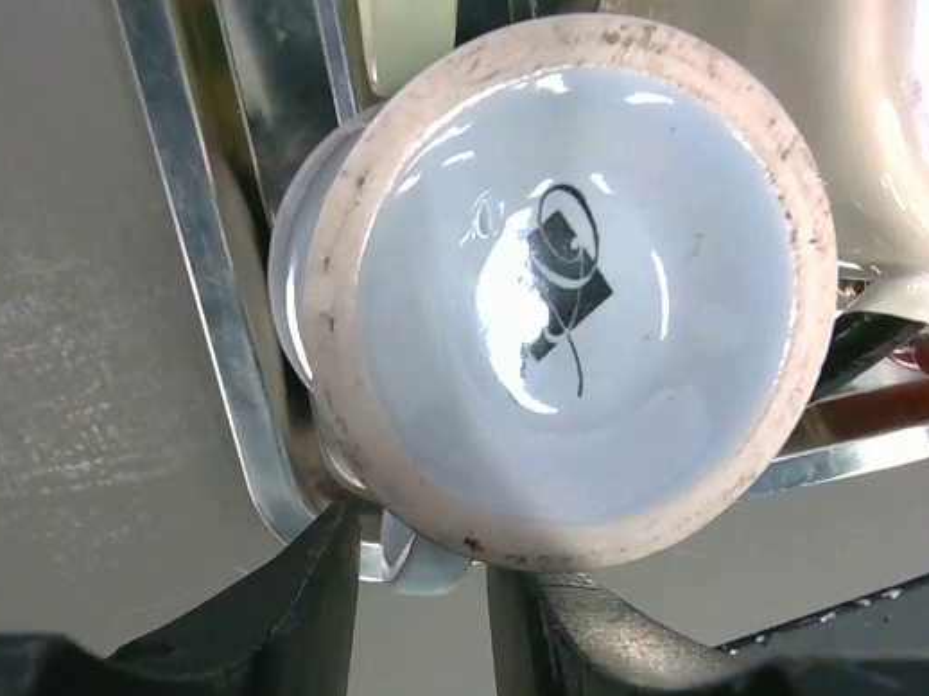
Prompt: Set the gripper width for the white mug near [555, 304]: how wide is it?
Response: 6.4 centimeters.

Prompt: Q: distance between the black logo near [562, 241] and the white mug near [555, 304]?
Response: 0.7 centimeters.

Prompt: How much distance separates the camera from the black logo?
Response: 8.3 centimeters.

